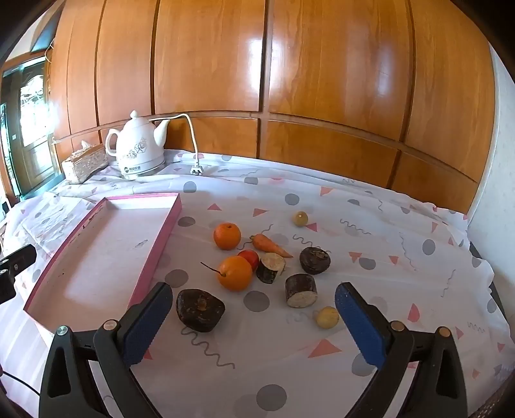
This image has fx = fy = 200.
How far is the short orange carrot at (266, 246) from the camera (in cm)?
30.0
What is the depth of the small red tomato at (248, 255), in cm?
25.5
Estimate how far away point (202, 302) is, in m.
0.185
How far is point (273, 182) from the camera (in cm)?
42.7
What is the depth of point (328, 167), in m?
0.502
